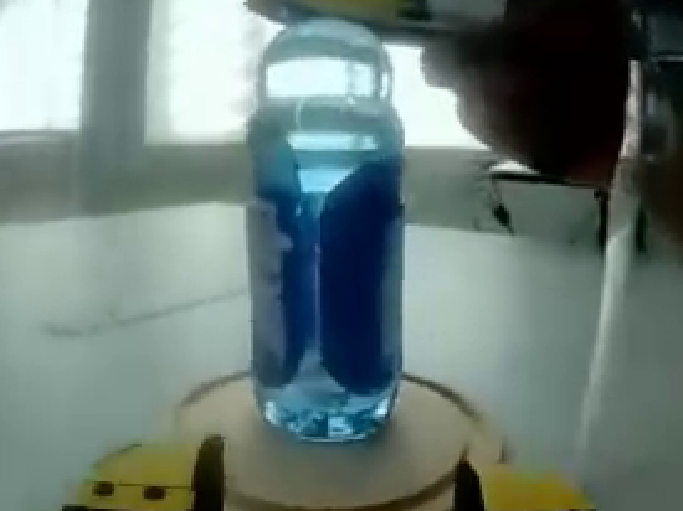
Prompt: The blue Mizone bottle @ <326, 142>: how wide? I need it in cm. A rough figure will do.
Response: 6

